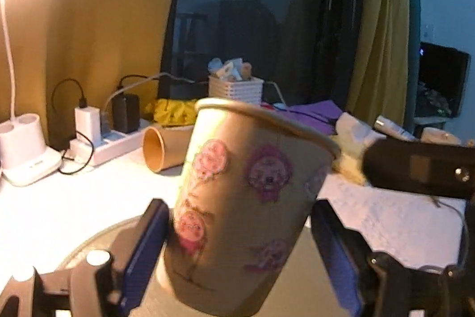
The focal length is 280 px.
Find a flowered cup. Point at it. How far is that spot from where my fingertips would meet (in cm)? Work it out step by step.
Where the fingertips would meet: pixel (236, 208), depth ≈ 13.1 cm
Flowered cup: pixel (255, 170), depth ≈ 9.2 cm
Ahead = object depth - fingertip depth = 9.2 - 13.1 = -3.9 cm
Right of the fingertips ≈ 0.6 cm
Down from the fingertips ≈ -2.3 cm
Distance = sqrt(ahead^2 + right^2 + down^2) = sqrt((-3.9)^2 + 0.6^2 + (-2.3)^2) = 4.6 cm
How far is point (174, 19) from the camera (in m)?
0.575
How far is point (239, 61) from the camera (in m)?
0.615
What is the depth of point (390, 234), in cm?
30.1
